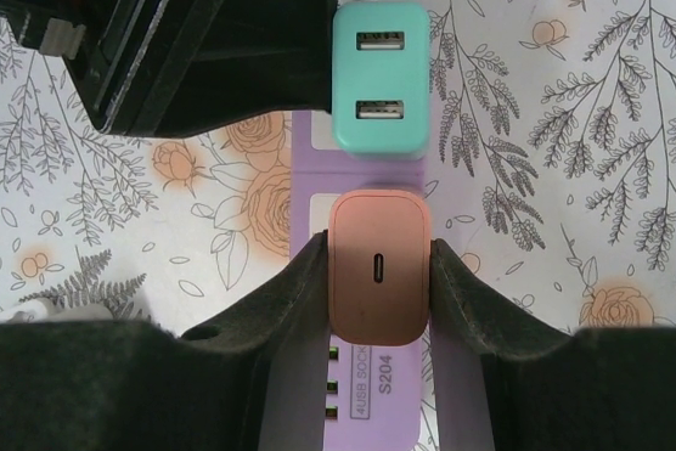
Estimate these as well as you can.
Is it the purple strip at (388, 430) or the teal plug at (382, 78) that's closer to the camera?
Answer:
The teal plug, by the look of it.
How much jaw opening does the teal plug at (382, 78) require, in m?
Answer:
0.025m wide.
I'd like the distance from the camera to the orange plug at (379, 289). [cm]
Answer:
Approximately 12.8cm.
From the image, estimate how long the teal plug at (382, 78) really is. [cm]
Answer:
It's about 4.0cm long.
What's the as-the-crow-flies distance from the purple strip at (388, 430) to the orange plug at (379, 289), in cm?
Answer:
Close to 7.6cm.
